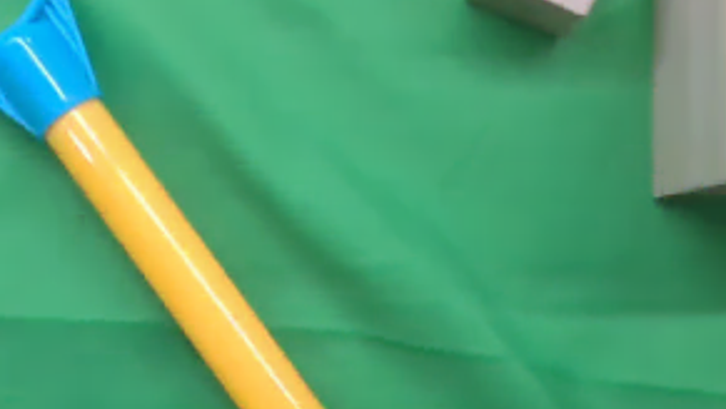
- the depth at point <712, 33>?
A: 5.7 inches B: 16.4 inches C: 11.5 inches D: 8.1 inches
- C
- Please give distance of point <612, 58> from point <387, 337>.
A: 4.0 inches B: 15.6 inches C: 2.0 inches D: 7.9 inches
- A
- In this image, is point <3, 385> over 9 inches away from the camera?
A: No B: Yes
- B
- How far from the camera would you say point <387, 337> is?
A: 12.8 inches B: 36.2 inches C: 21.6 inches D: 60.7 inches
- A
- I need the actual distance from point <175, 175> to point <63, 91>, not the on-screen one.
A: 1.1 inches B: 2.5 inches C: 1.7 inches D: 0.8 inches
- C
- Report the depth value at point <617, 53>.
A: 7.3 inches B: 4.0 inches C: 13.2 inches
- C
